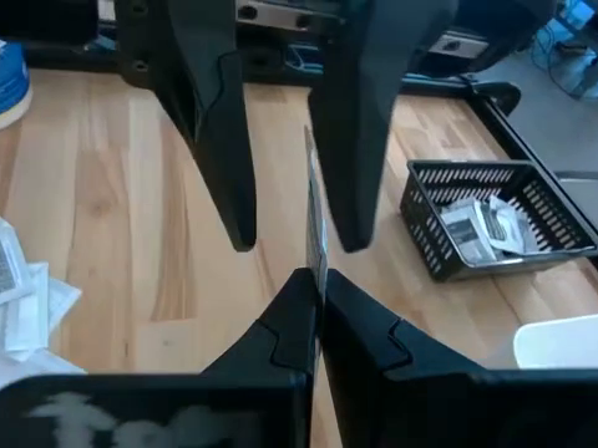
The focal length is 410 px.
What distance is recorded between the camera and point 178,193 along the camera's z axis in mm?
340

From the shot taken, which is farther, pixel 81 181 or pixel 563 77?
pixel 563 77

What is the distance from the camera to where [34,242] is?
278 millimetres

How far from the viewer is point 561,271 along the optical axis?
0.409m

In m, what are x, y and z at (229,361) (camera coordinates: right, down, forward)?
(-0.010, 0.021, 0.060)

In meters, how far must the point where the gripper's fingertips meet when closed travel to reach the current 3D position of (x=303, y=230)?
0.242

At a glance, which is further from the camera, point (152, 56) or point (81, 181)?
point (81, 181)

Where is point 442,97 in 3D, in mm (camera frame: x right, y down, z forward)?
(199, -175, 565)

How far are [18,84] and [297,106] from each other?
26.9 centimetres

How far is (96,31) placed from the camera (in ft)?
0.459

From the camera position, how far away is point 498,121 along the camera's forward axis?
529mm

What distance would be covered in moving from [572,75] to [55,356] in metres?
3.611

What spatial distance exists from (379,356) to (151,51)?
11.0 cm

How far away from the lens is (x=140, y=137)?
0.368 meters

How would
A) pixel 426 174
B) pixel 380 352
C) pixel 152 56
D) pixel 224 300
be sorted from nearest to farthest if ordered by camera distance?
pixel 380 352, pixel 152 56, pixel 224 300, pixel 426 174

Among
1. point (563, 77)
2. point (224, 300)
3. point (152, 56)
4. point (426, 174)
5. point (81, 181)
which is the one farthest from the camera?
point (563, 77)

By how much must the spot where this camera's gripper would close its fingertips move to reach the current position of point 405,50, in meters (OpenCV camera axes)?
(0.024, -0.069, 0.011)

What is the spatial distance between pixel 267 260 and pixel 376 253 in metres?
0.100

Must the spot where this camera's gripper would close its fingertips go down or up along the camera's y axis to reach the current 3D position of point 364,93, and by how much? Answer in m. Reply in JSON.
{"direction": "up", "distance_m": 0.056}

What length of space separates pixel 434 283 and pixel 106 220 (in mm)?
274

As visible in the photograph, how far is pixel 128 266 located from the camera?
0.941 ft

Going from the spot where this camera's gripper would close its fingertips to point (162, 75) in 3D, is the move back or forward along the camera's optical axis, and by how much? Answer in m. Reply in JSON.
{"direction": "forward", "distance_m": 0.020}

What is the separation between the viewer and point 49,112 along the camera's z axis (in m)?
0.356

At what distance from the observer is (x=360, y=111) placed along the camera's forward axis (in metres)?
0.117

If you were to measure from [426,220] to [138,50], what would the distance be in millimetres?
282

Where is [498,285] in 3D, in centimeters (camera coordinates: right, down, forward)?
(18.2, 5.6, 37.4)

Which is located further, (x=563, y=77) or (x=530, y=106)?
(x=563, y=77)
